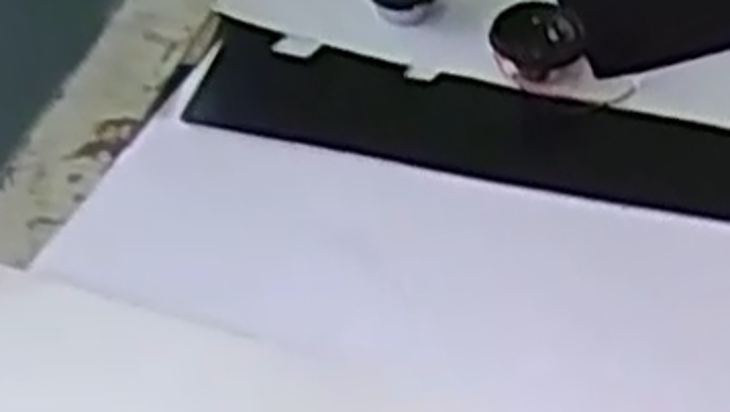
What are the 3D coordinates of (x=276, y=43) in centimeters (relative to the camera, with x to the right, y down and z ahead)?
(-3.6, -6.5, 57.0)

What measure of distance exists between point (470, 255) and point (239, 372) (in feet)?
0.29

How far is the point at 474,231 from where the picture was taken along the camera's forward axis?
1.622 feet

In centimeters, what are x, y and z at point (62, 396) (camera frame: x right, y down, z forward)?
(-9.8, 6.2, 46.6)

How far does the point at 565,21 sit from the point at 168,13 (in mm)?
172

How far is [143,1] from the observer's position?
606mm

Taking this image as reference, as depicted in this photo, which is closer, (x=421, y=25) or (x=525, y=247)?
(x=525, y=247)

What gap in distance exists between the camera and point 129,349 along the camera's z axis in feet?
1.55

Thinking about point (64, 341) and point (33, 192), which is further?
point (33, 192)

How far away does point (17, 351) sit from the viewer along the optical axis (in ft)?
1.53

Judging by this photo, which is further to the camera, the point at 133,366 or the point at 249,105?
the point at 249,105

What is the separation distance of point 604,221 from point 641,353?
0.158 ft

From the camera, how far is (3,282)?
48.3cm

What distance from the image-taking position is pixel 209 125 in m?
0.53

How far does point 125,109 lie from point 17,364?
125mm

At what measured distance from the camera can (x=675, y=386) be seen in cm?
48.5

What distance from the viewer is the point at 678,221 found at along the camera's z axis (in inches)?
19.29

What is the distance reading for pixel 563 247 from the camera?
0.49m

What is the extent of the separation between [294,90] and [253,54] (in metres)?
0.02

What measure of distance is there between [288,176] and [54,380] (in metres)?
0.11

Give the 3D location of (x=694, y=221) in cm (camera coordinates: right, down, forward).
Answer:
(11.5, 0.5, 48.7)
